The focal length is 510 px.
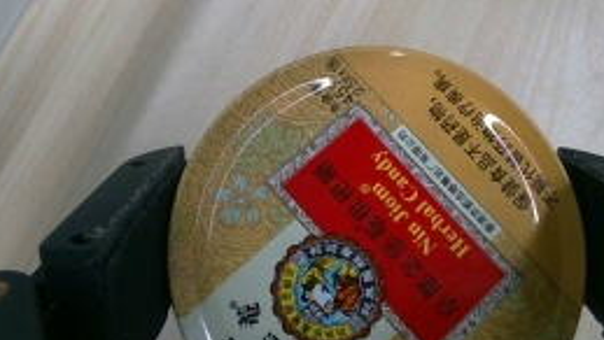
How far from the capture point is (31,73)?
0.475 ft

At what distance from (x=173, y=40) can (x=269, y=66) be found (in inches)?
1.14

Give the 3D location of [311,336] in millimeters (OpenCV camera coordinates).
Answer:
(2, 26, 79)

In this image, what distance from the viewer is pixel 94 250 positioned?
6.6cm

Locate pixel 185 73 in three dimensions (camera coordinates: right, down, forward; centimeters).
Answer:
(-3.3, -2.8, 14.5)

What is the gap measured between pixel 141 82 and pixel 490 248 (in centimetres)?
10.7

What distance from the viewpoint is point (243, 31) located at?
0.485 feet

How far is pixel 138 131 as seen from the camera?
0.142 m

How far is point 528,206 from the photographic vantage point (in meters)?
0.079

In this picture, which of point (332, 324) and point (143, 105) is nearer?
point (332, 324)

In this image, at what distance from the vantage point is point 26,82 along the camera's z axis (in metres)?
0.144

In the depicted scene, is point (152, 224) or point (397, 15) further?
point (397, 15)

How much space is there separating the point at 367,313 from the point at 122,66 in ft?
0.343

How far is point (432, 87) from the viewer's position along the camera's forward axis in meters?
0.081

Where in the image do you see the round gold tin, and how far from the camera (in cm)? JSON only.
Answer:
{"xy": [374, 245], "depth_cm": 7.9}

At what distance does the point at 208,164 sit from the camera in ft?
0.269

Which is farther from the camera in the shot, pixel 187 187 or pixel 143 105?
pixel 143 105
